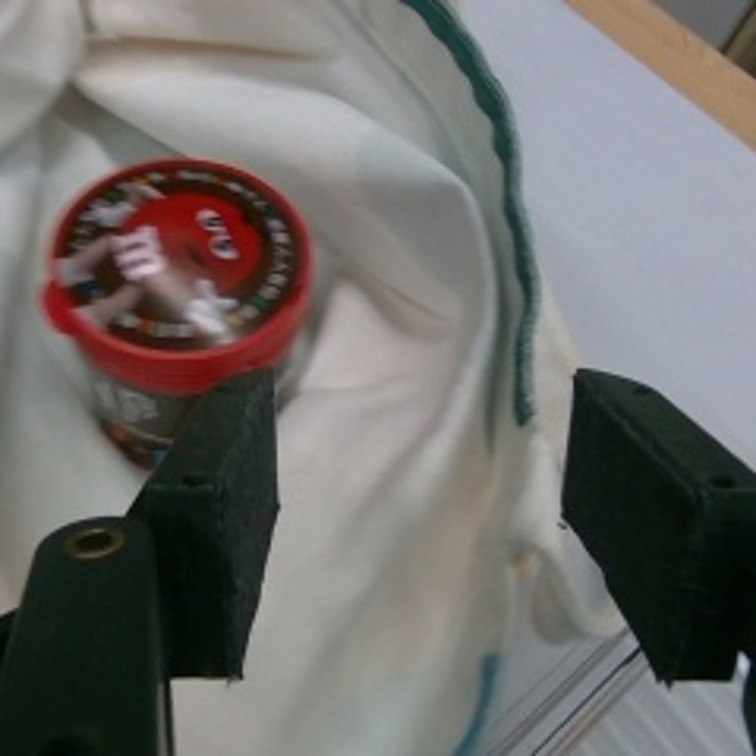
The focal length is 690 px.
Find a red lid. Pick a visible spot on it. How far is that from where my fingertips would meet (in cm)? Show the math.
Where the fingertips would meet: at (417, 430), depth ≈ 11.2 cm
Red lid: at (177, 288), depth ≈ 16.0 cm
Ahead = object depth - fingertip depth = 16.0 - 11.2 = 4.8 cm
Right of the fingertips ≈ -5.2 cm
Down from the fingertips ≈ -3.0 cm
Straight-line distance = √(ahead² + right² + down²) = √(4.8² + (-5.2)² + (-3.0)²) = 7.7 cm
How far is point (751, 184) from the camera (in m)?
0.334
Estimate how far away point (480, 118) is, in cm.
18.2
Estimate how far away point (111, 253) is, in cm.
16.2
